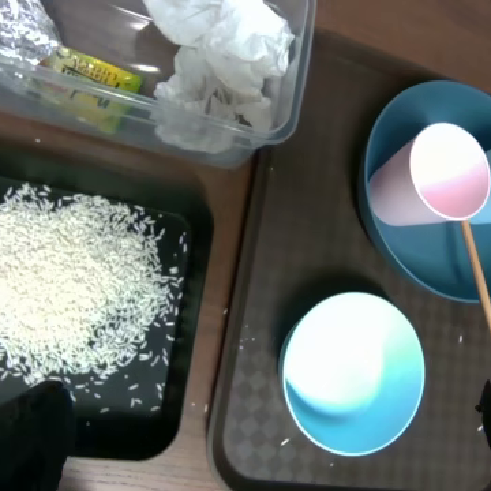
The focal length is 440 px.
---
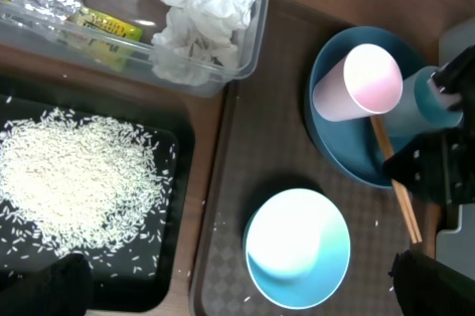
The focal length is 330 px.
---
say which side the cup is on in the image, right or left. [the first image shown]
right

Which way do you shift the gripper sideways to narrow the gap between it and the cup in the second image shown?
right

